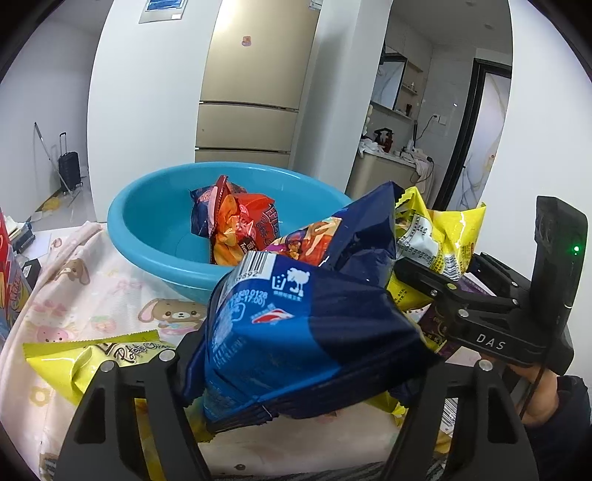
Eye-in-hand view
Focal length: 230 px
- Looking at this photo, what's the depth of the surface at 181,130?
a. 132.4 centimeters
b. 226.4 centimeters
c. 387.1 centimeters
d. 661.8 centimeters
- a
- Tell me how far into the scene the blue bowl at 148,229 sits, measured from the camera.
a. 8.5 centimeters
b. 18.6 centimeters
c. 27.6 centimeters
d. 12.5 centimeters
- c
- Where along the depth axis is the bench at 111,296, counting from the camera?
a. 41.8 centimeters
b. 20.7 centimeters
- b
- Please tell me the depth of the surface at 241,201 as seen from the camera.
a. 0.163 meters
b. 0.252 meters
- b
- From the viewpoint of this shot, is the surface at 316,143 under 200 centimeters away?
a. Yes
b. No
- a
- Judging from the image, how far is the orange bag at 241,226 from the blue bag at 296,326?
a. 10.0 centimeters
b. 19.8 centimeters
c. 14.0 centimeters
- b
